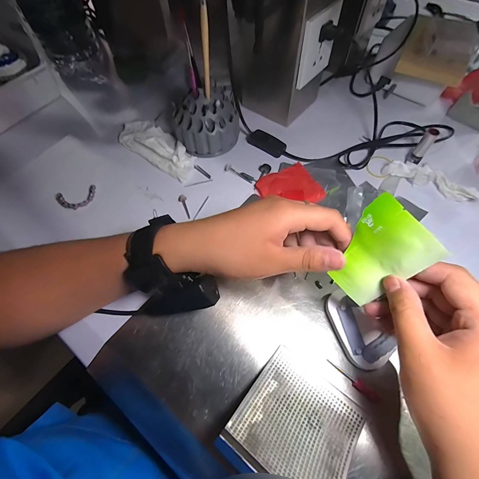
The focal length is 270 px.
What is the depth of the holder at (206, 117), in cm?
41.7
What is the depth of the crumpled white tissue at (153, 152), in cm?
43.6
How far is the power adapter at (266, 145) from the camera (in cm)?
43.8
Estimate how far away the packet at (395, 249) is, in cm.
23.6
